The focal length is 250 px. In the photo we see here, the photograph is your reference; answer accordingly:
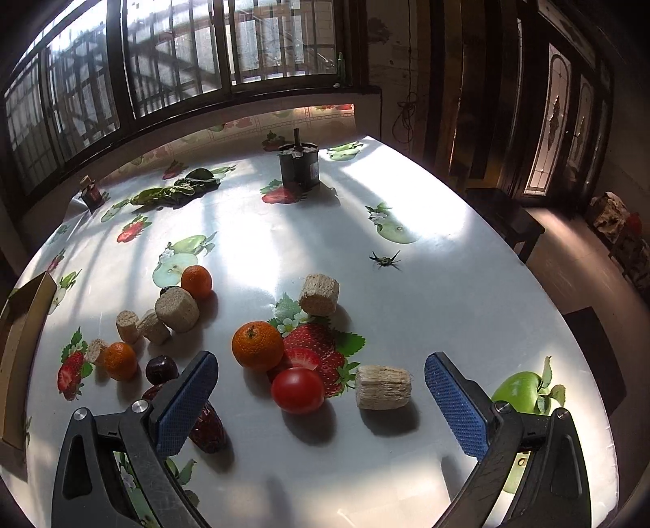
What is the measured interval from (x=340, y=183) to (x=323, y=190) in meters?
0.03

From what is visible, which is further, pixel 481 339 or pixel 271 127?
pixel 271 127

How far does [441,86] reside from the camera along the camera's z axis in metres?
0.83

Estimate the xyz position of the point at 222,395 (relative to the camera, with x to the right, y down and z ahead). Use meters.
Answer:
(-0.069, 0.081, 0.153)

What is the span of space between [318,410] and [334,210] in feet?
0.77

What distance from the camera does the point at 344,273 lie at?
22.8 centimetres

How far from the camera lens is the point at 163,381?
5.74 inches

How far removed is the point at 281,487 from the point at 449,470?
10.3 cm

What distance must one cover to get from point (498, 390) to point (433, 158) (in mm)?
1319

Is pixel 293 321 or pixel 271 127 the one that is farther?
pixel 271 127

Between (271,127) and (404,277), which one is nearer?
(404,277)

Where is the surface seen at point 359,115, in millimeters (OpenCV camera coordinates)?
(200, -856, 1080)

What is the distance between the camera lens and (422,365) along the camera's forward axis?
16.0 centimetres

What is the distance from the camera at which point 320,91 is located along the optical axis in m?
0.96

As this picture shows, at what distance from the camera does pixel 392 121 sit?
112.6cm

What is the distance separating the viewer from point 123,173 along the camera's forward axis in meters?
0.50

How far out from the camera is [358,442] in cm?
12.8

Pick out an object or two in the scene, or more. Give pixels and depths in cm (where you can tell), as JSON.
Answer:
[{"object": "beige cork-like cylinder", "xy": [383, 387], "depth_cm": 12.9}, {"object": "dark plum", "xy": [161, 368], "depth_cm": 14.6}, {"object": "fruit stem", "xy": [384, 259], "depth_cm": 23.6}, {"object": "red tomato", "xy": [297, 390], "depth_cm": 13.1}, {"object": "small jar", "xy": [92, 193]}, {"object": "dark metal can", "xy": [299, 169], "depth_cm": 33.0}]
